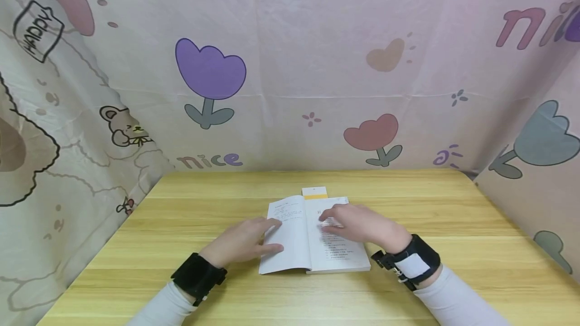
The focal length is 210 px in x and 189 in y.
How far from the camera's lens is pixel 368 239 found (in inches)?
14.17

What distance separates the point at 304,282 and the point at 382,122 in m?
0.466

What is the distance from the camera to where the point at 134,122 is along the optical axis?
54.1 cm

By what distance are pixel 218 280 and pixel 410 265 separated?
309 millimetres

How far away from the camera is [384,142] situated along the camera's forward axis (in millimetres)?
620

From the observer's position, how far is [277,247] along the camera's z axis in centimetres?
44.3

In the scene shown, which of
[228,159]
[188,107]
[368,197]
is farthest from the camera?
[228,159]

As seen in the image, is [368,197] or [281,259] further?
[368,197]

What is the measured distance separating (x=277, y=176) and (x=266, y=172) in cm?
4.4

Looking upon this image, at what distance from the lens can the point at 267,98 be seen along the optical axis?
49.8 cm

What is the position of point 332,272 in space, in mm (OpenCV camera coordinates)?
(74, 247, 422)

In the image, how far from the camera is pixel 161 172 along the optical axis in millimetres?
691

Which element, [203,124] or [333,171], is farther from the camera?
[333,171]

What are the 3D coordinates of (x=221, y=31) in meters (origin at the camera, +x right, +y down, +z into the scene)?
(-0.141, -0.276, 0.399)

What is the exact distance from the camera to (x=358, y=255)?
0.447 metres

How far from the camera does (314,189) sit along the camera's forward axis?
0.615 meters

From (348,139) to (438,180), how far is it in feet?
1.073

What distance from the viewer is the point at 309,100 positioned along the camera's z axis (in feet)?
1.654

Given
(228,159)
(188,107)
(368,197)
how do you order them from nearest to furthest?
1. (188,107)
2. (368,197)
3. (228,159)

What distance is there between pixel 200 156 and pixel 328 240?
0.463 meters

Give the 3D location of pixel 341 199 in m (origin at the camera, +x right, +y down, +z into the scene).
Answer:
(0.125, 0.116, 0.578)

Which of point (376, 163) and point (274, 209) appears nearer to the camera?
point (274, 209)

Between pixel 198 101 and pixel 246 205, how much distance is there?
0.325m
